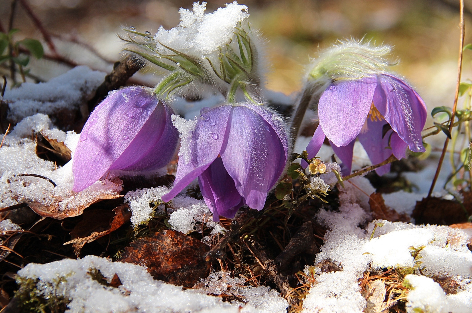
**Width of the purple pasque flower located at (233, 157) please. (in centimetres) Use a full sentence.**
The physical width of the purple pasque flower located at (233, 157) comes out to 4.6 centimetres.

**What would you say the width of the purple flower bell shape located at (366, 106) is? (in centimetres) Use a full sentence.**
The purple flower bell shape located at (366, 106) is roughly 4.5 centimetres across.

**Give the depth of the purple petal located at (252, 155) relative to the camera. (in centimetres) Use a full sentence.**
The camera sees the purple petal located at (252, 155) at a depth of 13.7 centimetres.

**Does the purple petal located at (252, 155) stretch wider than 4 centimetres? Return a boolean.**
False

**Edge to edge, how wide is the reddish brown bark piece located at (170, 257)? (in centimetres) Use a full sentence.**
Width-wise, the reddish brown bark piece located at (170, 257) comes in at 1.8 centimetres.

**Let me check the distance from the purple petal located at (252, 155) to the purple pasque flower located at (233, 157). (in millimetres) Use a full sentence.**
The vector from the purple petal located at (252, 155) to the purple pasque flower located at (233, 157) has a length of 6 millimetres.

